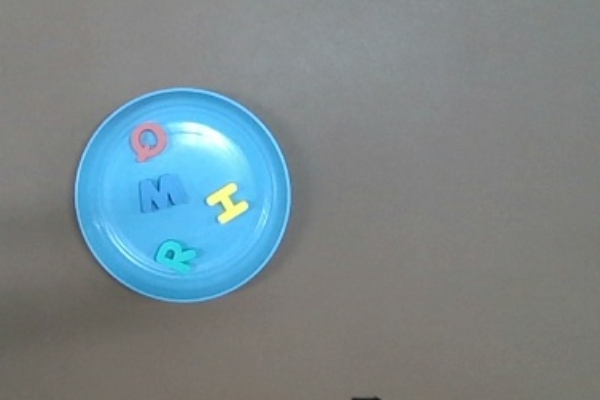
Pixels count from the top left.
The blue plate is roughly 19.7 cm across.
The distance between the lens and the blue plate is 58.0 cm.
